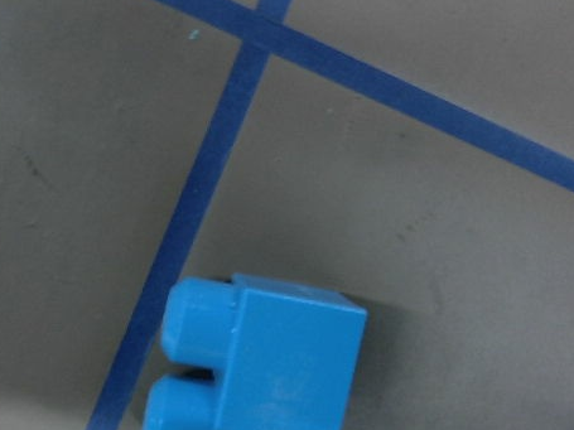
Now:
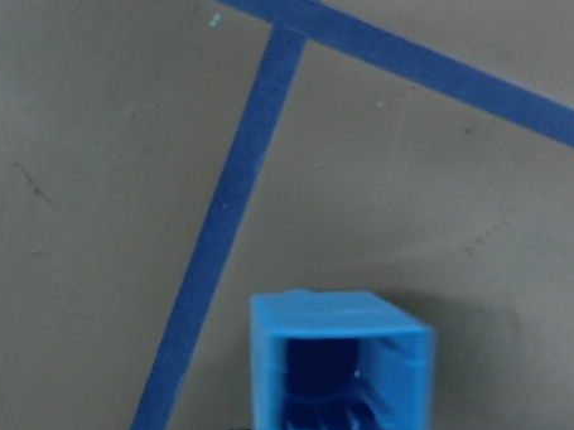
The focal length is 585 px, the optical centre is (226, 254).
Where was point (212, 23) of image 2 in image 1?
[191, 36]
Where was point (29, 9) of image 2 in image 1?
[36, 18]
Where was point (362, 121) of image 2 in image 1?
[314, 125]
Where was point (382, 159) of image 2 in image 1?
[330, 157]
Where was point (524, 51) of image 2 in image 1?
[450, 71]
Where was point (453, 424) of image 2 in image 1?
[385, 385]
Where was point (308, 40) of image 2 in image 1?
[271, 55]
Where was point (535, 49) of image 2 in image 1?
[460, 71]
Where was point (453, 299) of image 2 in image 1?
[387, 278]
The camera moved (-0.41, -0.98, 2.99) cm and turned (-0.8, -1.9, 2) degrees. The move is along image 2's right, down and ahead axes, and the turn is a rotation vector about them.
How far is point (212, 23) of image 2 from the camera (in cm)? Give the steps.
In image 1: (191, 36)
Lens distortion: small
Without the rotation = (191, 36) rotated by (0.8, 1.9, -2) degrees = (203, 28)
Disparity in x = 203 - 212 = -9 px, too small to triangulate
Depth ≈ 16.1 cm
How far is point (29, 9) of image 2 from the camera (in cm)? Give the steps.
In image 1: (36, 18)
Lens distortion: small
Without the rotation = (36, 18) rotated by (0.8, 1.9, -2) degrees = (48, 17)
Disparity in x = 48 - 29 = 19 px
Pixels from centre = 48 - 226 = -178 px
Depth = (focal length * move right - pixels from centre * move ahead) / disparity = (585 * (-0.41) - (-178) * 2.99) / 19 = (-239.85 - (-532.22)) / 19 = 292.37 / 19 = 15.4 cm
